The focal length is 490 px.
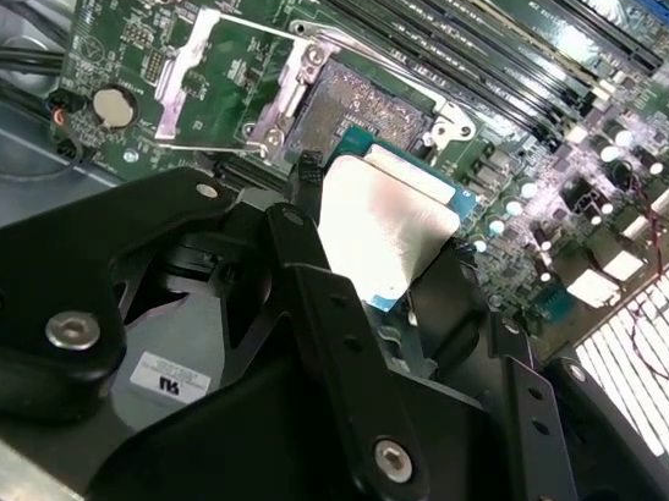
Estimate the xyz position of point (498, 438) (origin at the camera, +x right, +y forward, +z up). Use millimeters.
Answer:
(27, 80, -31)

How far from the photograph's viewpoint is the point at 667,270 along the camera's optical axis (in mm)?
237

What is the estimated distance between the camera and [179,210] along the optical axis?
9.3 cm

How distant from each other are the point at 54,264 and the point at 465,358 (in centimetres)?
8.9

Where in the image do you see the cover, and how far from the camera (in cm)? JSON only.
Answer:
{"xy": [214, 70], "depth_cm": 23.8}

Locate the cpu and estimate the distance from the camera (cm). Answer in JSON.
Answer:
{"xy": [387, 227], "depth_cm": 14.7}

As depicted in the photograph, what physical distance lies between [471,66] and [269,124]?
3.95 inches

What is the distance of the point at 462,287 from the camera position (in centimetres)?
13.3

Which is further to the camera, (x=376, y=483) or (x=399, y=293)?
(x=399, y=293)

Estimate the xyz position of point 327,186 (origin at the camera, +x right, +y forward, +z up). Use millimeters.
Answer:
(-2, 140, 18)

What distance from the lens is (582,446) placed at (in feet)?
0.32

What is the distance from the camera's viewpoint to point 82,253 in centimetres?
7.3

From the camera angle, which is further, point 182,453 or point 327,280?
point 327,280

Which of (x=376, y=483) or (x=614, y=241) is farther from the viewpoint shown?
(x=614, y=241)

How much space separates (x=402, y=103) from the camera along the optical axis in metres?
0.24

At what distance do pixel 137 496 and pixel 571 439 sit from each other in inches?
3.39

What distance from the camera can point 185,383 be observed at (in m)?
0.20

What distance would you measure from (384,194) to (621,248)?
169 mm

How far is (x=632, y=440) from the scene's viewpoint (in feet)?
0.30
